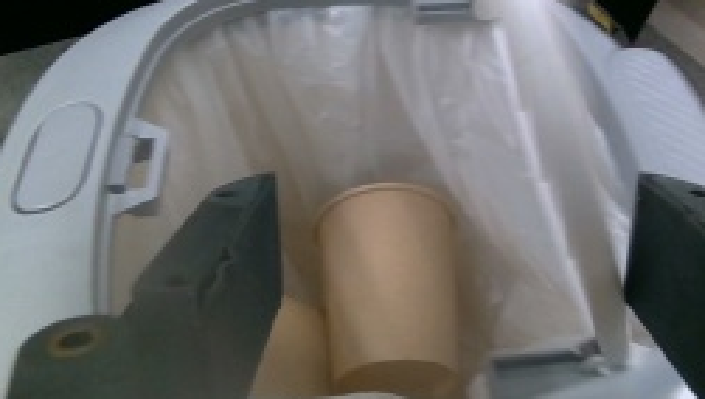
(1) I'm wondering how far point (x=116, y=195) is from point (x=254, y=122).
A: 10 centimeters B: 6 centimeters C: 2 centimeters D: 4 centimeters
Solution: A
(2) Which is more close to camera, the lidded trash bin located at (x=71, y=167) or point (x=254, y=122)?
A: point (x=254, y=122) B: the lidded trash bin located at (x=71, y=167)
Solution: B
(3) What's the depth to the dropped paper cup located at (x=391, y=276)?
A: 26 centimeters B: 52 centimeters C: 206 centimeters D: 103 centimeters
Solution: A
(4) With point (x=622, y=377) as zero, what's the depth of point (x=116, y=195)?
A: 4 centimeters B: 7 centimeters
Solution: A
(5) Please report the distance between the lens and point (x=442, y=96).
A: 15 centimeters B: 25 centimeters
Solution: B
